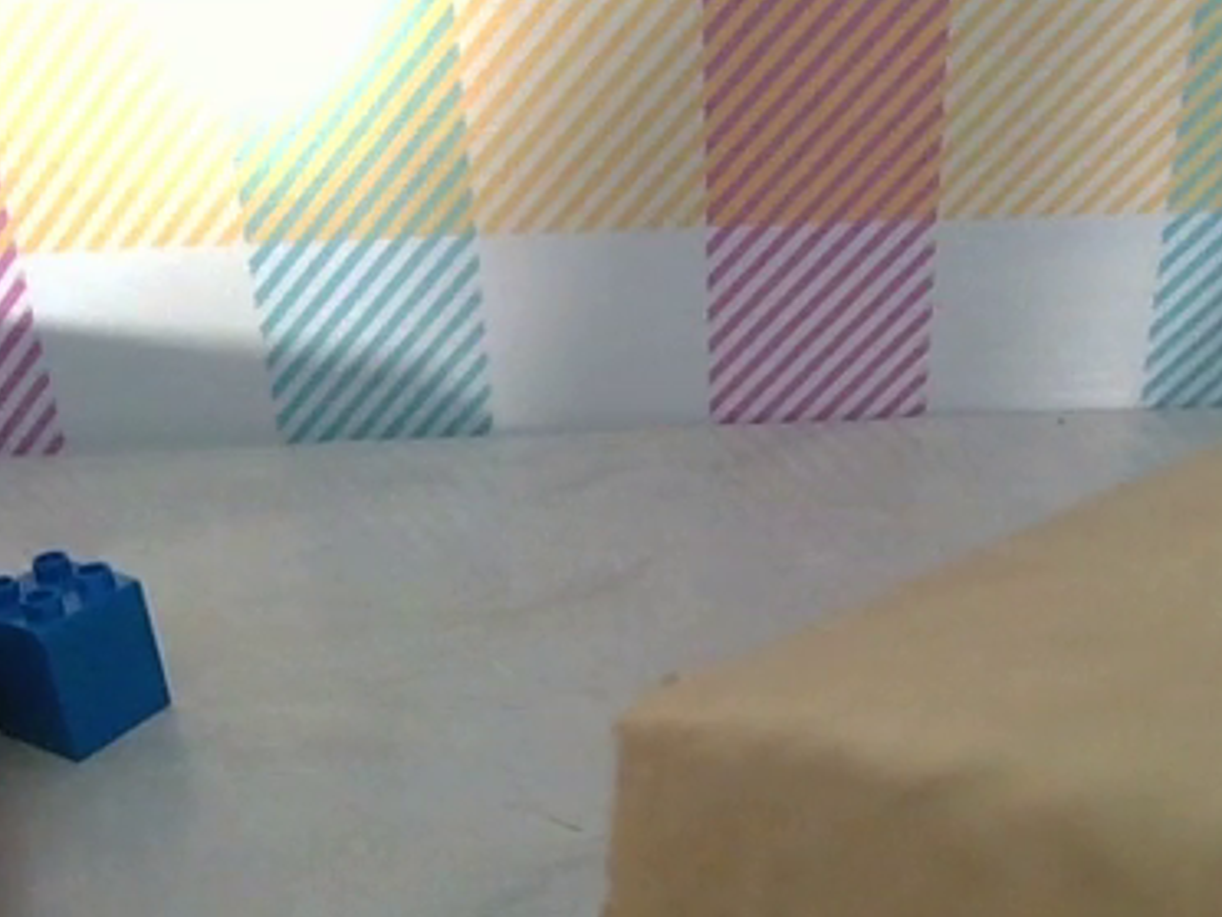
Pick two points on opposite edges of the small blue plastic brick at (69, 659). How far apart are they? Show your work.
Physical span ~ 5.1 cm
Opposite edges: (36, 558), (99, 749)
Span in pixels = sqrt((99 - 36)**2 + (749 - 558)**2) = 201 px
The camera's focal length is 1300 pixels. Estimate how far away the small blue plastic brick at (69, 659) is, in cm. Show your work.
Distance from the camera = focal length * physical span / span in pixels = 1300 * 5.1 / 201 = 33.0 cm
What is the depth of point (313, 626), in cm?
38.6
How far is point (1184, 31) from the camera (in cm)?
46.0
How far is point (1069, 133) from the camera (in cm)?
47.5
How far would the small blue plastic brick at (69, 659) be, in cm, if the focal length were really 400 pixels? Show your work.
Distance from the camera = focal length * physical span / span in pixels = 400 * 5.1 / 201 = 10.1 cm
